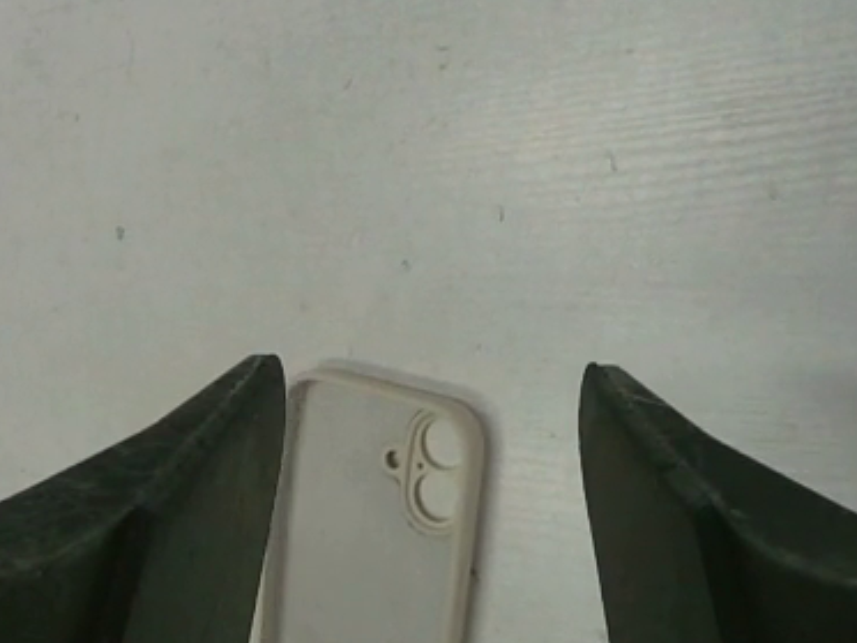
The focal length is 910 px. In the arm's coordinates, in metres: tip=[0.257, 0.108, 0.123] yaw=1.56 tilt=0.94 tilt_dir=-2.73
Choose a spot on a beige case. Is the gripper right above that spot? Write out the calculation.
Beige case: at (369, 563)
Going straight down, the gripper lands at: (650, 319)
Error right in the picture: about -0.094 m
Error up in the picture: about -0.088 m
Picture right, in the arm's axes = (cos(yaw), sin(yaw)) = (cos(1.56), sin(1.56)) = (0.011, 1.000)
Picture up, in the arm's axes = (-sin(yaw), cos(yaw)) = (-1.000, 0.011)
Move = error right * picture right + error up * picture up = -0.094 * (0.011, 1.000) + (-0.088) * (-1.000, 0.011) = (0.087, -0.095) m
Target = tip + move = (0.257, 0.108) + (0.087, -0.095) = (0.344, 0.013) m
Length of the move = sqrt(0.087^2 + (-0.095)^2) = 0.129 m
Lined up (within 0.02 m)? 0.129 >= 0.02, so no
